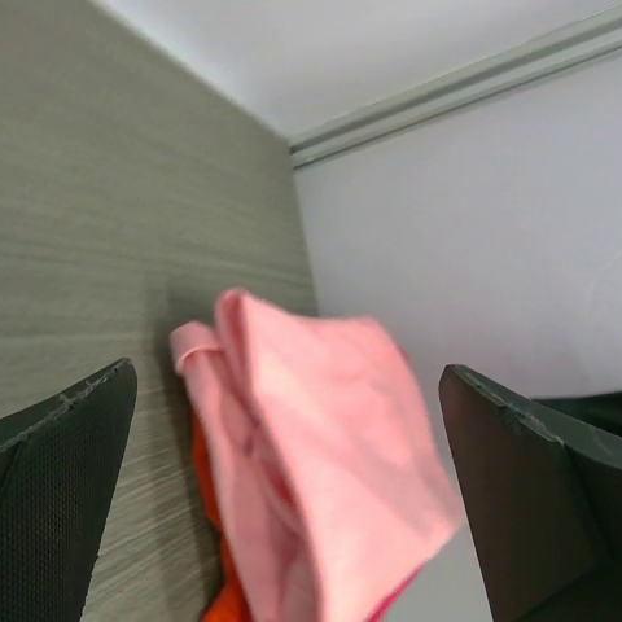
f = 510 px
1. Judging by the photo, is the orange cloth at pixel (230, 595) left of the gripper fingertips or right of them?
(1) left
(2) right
1
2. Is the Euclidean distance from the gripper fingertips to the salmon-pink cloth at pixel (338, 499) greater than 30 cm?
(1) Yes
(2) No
2
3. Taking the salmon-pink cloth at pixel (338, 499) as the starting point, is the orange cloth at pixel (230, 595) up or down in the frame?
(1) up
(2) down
2
